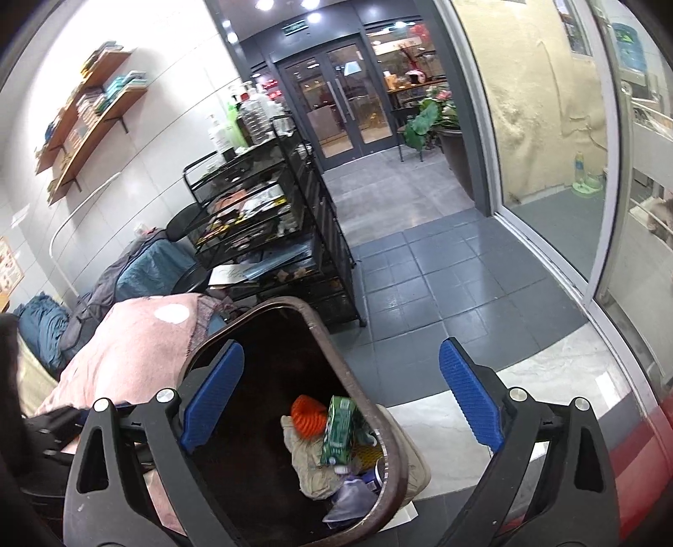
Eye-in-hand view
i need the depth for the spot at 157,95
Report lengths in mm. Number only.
833
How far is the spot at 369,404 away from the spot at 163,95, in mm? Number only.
1510
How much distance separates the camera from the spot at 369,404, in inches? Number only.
7.1
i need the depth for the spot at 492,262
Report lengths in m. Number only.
1.070
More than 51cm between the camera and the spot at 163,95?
Yes
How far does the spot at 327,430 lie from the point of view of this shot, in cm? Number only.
35.8
